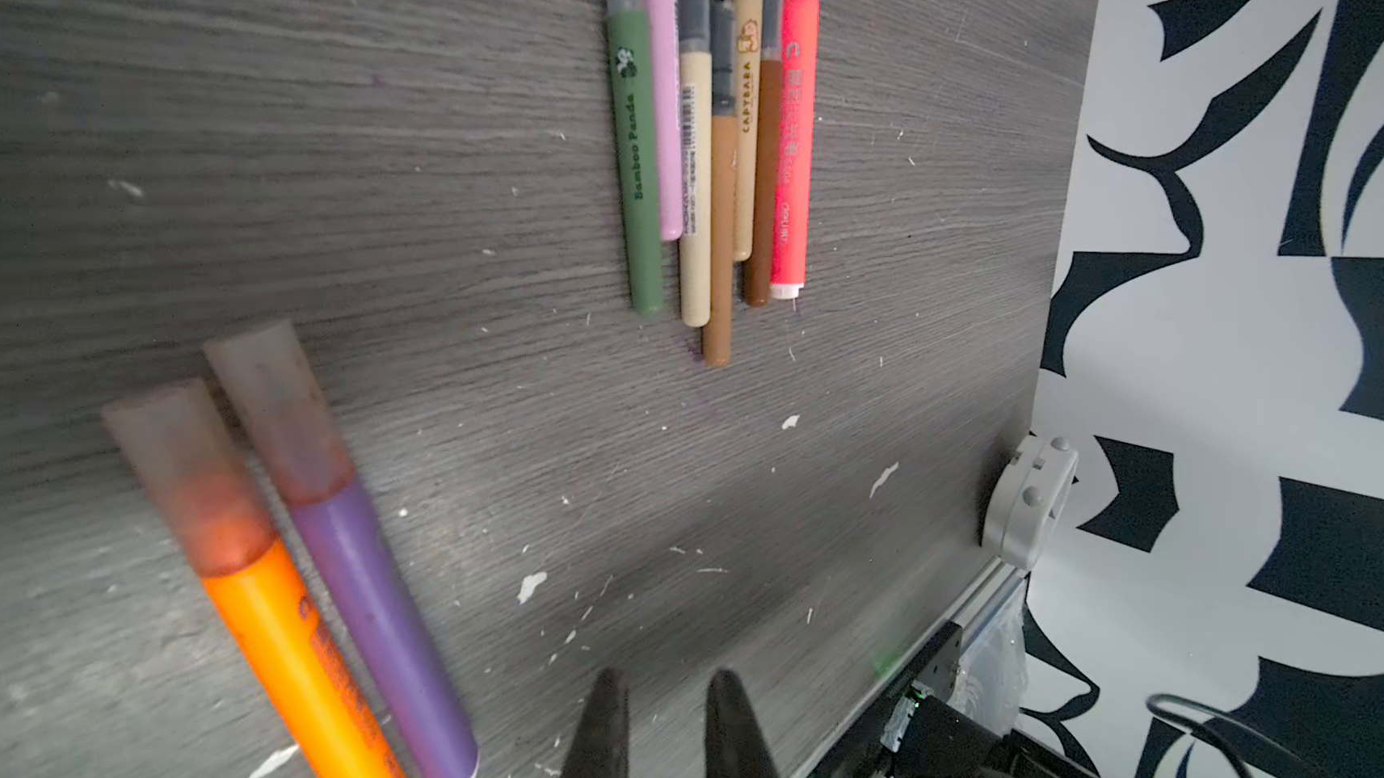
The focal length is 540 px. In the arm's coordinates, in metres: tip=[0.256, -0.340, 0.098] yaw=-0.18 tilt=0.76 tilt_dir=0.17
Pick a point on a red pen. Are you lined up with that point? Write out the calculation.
Red pen: at (791, 145)
Spot straight below the gripper: (458, 532)
Error right in the image ≈ 0.125 m
Error up in the image ≈ 0.110 m
Image right, in the arm's axes = (cos(yaw), sin(yaw)) = (cos(-0.18), sin(-0.18)) = (0.984, -0.179)
Image up, in the arm's axes = (-sin(yaw), cos(yaw)) = (0.179, 0.984)
Move = error right · image right + error up · image up = 0.125 · (0.984, -0.179) + 0.110 · (0.179, 0.984) = (0.143, 0.086) m
Goal = tip + move = (0.256, -0.340) + (0.143, 0.086) = (0.399, -0.254) m
Length of the move = √(0.143² + 0.086²) = 0.167 m
Lined up (within 0.02 m)? 0.167 ≥ 0.02, so no
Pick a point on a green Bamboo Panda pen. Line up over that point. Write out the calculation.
Green Bamboo Panda pen: at (644, 185)
Spot straight below the gripper: (458, 532)
Error right in the image ≈ 0.058 m
Error up in the image ≈ 0.092 m
Image right, in the arm's axes = (cos(yaw), sin(yaw)) = (cos(-0.18), sin(-0.18)) = (0.984, -0.179)
Image up, in the arm's axes = (-sin(yaw), cos(yaw)) = (0.179, 0.984)
Move = error right · image right + error up · image up = 0.058 · (0.984, -0.179) + 0.092 · (0.179, 0.984) = (0.074, 0.080) m
Goal = tip + move = (0.256, -0.340) + (0.074, 0.080) = (0.330, -0.260) m
Length of the move = √(0.074² + 0.080²) = 0.109 m
Lined up already (within 0.02 m)? 0.109 ≥ 0.02, so no
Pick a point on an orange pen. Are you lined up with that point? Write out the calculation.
Orange pen: at (313, 690)
Spot straight below the gripper: (458, 532)
Error right in the image ≈ -0.041 m
Error up in the image ≈ -0.021 m
Image right, in the arm's axes = (cos(yaw), sin(yaw)) = (cos(-0.18), sin(-0.18)) = (0.984, -0.179)
Image up, in the arm's axes = (-sin(yaw), cos(yaw)) = (0.179, 0.984)
Move = error right · image right + error up · image up = -0.041 · (0.984, -0.179) + (-0.021) · (0.179, 0.984) = (-0.044, -0.013) m
Goal = tip + move = (0.256, -0.340) + (-0.044, -0.013) = (0.212, -0.353) m
Length of the move = √((-0.044)² + (-0.013)²) = 0.046 m
Lined up (within 0.02 m)? 0.046 ≥ 0.02, so no
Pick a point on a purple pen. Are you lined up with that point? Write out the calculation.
Purple pen: at (387, 631)
Spot straight below the gripper: (458, 532)
Error right in the image ≈ -0.024 m
Error up in the image ≈ -0.014 m
Image right, in the arm's axes = (cos(yaw), sin(yaw)) = (cos(-0.18), sin(-0.18)) = (0.984, -0.179)
Image up, in the arm's axes = (-sin(yaw), cos(yaw)) = (0.179, 0.984)
Move = error right · image right + error up · image up = -0.024 · (0.984, -0.179) + (-0.014) · (0.179, 0.984) = (-0.026, -0.009) m
Goal = tip + move = (0.256, -0.340) + (-0.026, -0.009) = (0.230, -0.349) m
Length of the move = √((-0.026)² + (-0.009)²) = 0.028 m
Lined up (within 0.02 m)? 0.028 ≥ 0.02, so no
